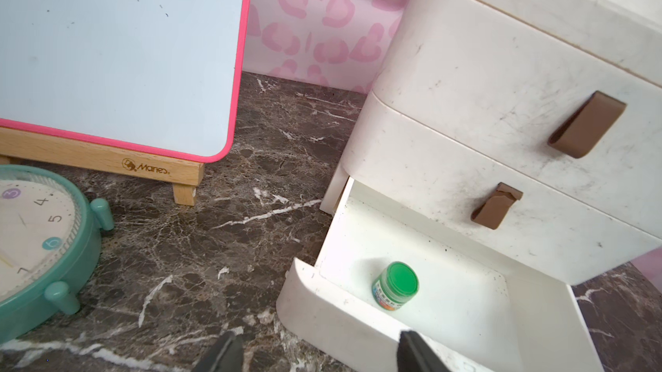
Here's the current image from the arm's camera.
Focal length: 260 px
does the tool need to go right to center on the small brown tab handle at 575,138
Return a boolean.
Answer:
True
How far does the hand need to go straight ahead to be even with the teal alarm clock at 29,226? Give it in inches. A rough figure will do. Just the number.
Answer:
4
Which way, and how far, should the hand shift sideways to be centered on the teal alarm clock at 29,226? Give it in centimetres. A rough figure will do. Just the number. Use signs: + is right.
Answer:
-21
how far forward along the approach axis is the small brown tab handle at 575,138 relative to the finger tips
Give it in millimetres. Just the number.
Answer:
108
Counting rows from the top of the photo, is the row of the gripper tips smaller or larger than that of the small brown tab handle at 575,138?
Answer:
Larger
